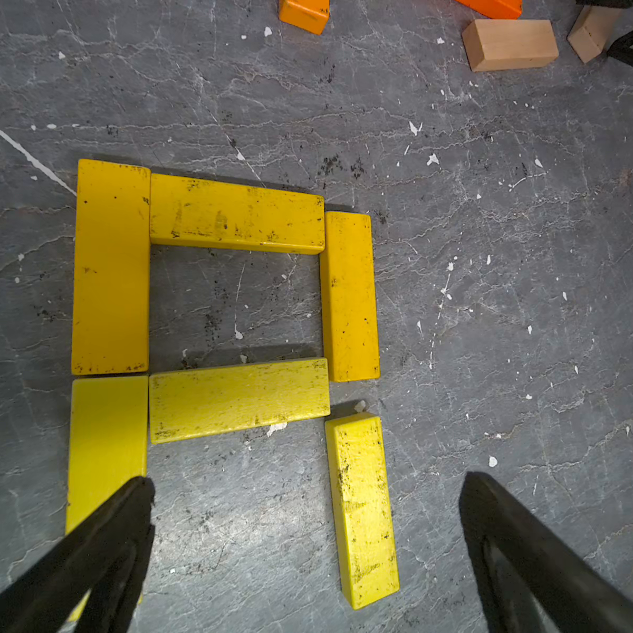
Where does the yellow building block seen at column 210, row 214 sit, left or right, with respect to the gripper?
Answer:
left
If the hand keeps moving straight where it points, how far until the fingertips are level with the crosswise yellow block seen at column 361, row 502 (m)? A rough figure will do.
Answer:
0.06 meters
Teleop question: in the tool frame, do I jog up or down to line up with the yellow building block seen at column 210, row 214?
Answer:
up
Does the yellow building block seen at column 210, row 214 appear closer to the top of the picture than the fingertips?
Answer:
yes
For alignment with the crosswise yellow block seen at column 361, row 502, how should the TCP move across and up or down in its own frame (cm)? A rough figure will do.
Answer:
3 centimeters to the right, 9 centimeters down
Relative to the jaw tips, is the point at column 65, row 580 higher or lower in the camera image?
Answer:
lower
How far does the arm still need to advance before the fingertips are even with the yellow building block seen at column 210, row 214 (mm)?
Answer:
114 millimeters
